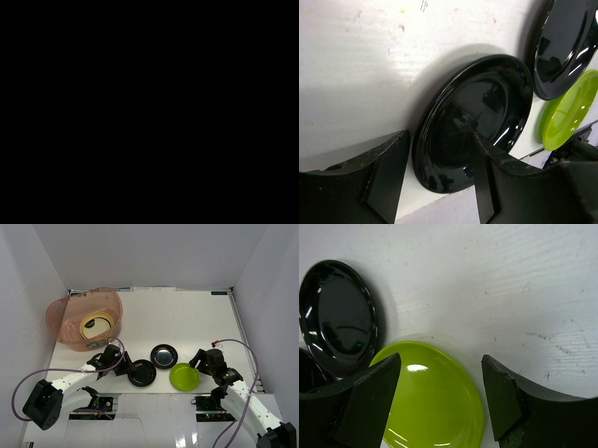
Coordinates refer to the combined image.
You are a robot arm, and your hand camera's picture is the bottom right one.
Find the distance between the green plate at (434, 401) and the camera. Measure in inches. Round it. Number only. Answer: 8
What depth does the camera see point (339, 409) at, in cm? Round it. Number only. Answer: 7
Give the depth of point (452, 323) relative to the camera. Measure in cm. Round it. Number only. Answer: 18
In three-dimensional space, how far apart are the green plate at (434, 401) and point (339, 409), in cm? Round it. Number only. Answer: 14
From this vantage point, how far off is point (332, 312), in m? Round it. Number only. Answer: 0.25
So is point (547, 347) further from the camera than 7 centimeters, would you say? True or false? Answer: True.
